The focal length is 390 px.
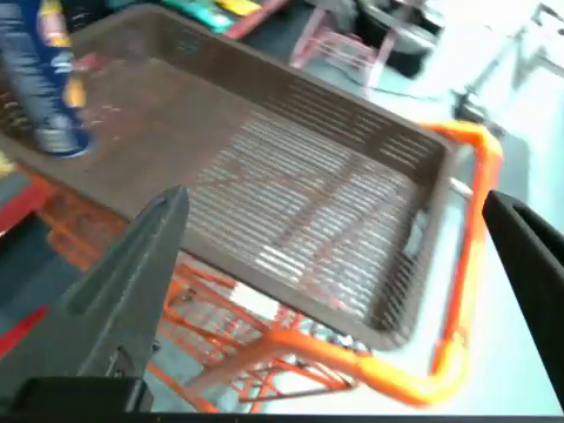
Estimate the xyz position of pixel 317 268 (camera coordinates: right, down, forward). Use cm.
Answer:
(3.9, 6.3, 42.2)

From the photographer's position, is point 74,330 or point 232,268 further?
point 232,268

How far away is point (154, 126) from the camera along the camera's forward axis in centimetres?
52.2

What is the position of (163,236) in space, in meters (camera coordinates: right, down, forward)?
(-0.030, 0.006, 0.099)

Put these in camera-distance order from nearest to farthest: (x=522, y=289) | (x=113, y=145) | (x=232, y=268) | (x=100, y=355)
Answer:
(x=100, y=355)
(x=522, y=289)
(x=232, y=268)
(x=113, y=145)

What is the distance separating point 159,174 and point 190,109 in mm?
127

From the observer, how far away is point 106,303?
0.247 ft

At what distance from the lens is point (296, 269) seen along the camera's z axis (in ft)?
1.372

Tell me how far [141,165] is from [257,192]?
14.5cm

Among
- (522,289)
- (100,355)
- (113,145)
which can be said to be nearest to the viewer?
(100,355)

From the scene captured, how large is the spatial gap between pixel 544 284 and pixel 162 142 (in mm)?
486

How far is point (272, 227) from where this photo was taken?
0.451 metres

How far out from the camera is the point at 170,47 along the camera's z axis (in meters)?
0.593

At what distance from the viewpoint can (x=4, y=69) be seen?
1.243 ft

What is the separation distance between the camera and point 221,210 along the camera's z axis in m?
0.455

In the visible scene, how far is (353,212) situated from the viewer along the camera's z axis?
1.570 feet

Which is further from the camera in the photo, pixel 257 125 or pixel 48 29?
pixel 257 125

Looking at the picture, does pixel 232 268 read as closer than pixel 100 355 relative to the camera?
No

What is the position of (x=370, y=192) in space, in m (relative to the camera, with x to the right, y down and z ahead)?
(0.117, -0.026, 0.502)

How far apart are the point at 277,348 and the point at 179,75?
433 millimetres

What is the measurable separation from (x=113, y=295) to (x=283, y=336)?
0.305 m

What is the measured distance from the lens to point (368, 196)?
1.627 ft
